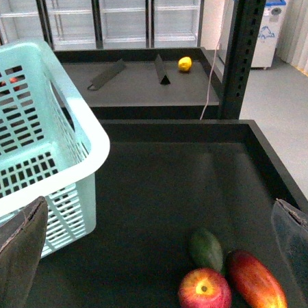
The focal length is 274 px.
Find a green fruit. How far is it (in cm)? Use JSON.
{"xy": [207, 248], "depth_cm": 48.8}
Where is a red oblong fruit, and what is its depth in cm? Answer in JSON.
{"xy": [257, 281], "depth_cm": 43.2}
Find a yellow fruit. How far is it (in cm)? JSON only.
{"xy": [185, 64], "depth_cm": 135.3}
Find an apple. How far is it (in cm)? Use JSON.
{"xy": [203, 290], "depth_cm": 41.0}
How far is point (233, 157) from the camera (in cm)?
79.4
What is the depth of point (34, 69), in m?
0.426
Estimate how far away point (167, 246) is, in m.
0.547
